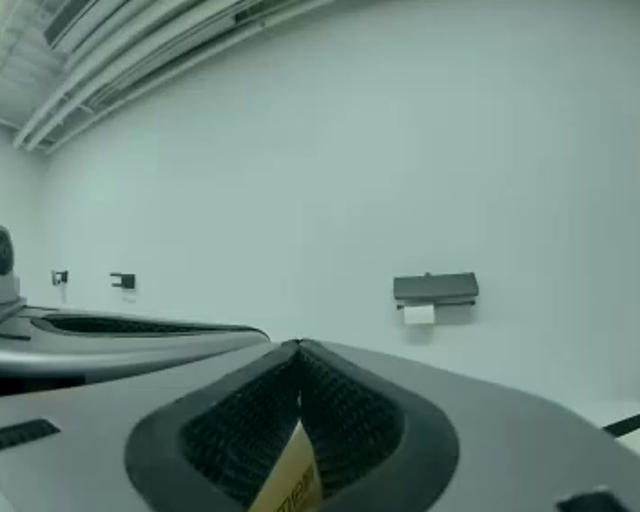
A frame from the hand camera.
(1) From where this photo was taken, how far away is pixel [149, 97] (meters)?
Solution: ~1.606 meters.
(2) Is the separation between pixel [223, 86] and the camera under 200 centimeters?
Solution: Yes.
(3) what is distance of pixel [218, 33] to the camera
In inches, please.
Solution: ~50.3 inches.
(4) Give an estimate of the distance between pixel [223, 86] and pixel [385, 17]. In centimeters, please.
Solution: ~97.0 centimeters.
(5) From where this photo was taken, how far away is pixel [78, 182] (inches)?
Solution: ~76.3 inches.
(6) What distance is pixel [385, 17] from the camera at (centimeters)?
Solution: ~101.1 centimeters.
